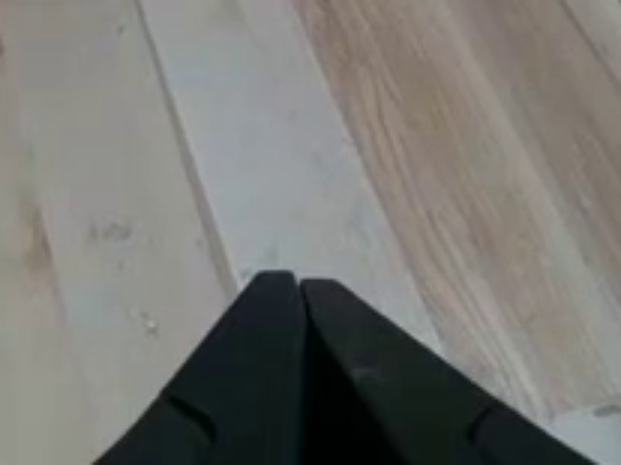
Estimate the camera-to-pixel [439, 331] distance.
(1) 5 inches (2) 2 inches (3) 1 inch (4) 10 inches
4
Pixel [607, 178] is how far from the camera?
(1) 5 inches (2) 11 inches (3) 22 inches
2
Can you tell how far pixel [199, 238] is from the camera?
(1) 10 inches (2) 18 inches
1
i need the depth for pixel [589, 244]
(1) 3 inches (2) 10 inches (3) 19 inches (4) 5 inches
2
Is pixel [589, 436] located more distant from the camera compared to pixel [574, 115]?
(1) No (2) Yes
1
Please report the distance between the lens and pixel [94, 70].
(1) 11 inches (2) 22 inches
1
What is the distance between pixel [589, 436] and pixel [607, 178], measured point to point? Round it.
3 inches
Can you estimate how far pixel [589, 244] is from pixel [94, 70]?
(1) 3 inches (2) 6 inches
2
